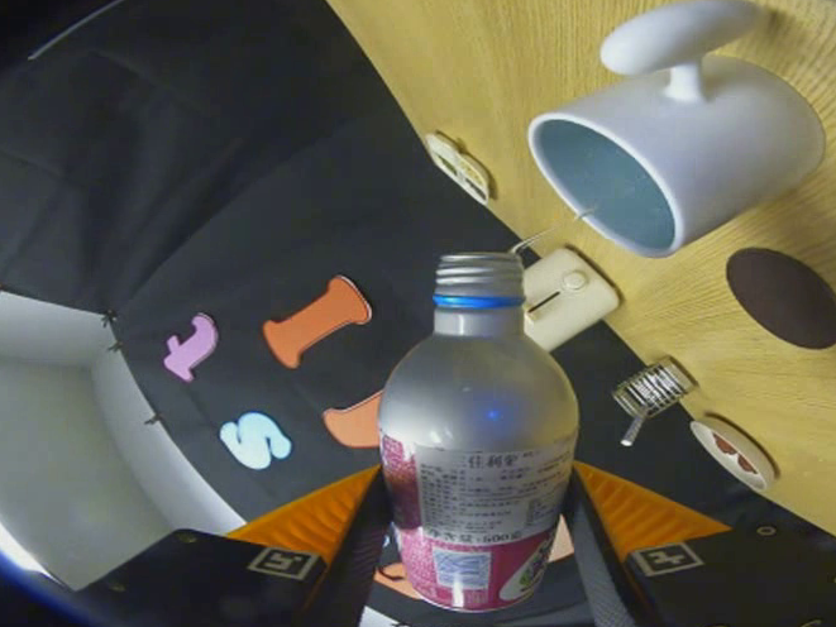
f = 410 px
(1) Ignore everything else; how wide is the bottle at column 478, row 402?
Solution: About 5.7 centimetres, judging by the image.
